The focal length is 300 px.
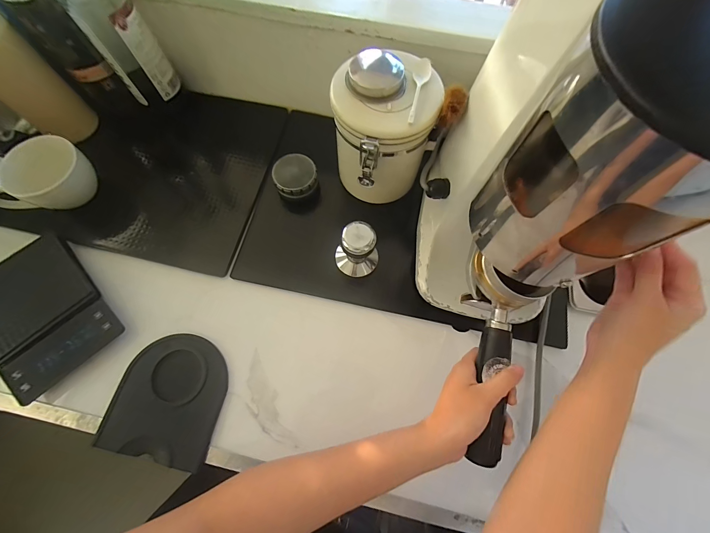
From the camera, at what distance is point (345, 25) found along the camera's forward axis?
36.7 centimetres

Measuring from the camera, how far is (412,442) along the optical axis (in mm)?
272

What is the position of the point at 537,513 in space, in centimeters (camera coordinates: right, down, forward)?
(13.7, 18.5, 22.8)

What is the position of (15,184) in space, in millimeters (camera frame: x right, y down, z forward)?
(-431, -104, 386)

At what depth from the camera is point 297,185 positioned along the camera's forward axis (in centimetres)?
42.5

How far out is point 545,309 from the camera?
387mm

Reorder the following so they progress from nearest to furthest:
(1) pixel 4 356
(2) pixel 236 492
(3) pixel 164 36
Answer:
(2) pixel 236 492 → (1) pixel 4 356 → (3) pixel 164 36

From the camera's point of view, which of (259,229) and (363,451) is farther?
(259,229)

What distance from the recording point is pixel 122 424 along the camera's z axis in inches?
13.66

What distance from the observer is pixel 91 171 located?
17.03 inches

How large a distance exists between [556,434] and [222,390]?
1.142 feet

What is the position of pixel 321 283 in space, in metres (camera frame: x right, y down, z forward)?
(-0.053, 0.028, 0.482)

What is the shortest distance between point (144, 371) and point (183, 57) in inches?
17.40

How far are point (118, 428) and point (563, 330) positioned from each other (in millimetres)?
550

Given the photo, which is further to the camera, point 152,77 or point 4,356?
point 152,77

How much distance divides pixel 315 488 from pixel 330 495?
0.015 metres

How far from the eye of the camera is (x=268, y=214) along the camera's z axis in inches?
17.53

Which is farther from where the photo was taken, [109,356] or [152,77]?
[152,77]

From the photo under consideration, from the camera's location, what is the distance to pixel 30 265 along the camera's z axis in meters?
0.393

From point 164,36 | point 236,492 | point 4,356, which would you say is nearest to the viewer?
point 236,492

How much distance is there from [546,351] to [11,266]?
2.277 feet

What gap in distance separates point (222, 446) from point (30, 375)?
0.765ft

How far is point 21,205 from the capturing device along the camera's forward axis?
0.403 meters
